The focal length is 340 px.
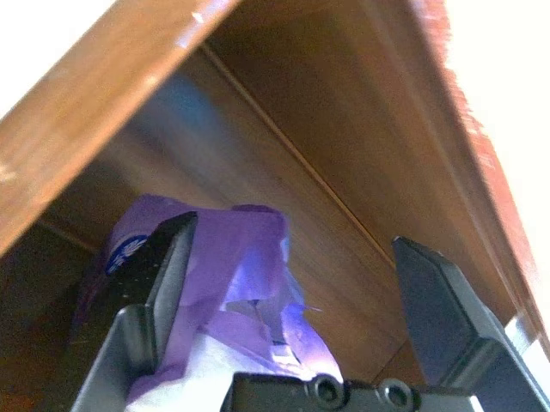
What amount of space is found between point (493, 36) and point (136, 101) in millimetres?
110

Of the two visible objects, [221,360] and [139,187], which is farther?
[139,187]

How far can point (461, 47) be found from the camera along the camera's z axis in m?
0.098

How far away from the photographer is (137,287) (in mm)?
72

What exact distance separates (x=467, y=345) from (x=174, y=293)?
0.071 m

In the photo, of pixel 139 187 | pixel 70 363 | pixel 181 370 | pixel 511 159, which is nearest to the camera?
pixel 70 363

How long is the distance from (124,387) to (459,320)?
7.5 centimetres

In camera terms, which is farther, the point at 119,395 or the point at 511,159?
the point at 511,159

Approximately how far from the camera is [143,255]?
8.3 cm

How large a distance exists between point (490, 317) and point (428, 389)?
0.027 metres

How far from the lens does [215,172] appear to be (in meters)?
0.240

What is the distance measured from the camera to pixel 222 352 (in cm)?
9.2

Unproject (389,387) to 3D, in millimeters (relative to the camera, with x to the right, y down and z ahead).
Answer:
(22, 35, 65)

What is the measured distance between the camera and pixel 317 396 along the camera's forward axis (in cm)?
6.1

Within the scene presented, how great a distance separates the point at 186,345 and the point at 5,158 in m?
0.063

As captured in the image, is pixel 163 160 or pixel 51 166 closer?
pixel 51 166

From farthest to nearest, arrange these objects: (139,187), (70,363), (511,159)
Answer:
(139,187) > (511,159) > (70,363)

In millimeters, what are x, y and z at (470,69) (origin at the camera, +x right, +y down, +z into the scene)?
(60, -42, 102)

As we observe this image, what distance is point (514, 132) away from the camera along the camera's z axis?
12.1cm

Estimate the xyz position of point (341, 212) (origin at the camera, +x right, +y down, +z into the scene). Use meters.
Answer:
(0.059, 0.005, 0.301)

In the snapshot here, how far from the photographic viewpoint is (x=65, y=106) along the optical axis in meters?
0.072

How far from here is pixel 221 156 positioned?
0.239m
